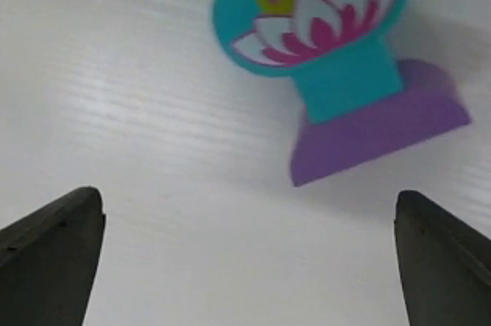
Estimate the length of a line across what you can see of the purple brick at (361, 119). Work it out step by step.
Real size ≈ 5.5 cm
Endpoints: (296, 144), (452, 85)
Apparent size = √((452 - 296)² + (144 - 85)²) = 167 px
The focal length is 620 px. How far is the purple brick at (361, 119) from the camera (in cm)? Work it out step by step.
Depth = focal length · real size / apparent size = 620 · 5.5 / 167 = 20.4 cm
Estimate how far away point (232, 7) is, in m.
0.191
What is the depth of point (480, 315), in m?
0.089
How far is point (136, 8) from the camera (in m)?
0.227
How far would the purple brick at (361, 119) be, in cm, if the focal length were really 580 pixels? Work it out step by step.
Depth = focal length · real size / apparent size = 580 · 5.5 / 167 = 19.1 cm
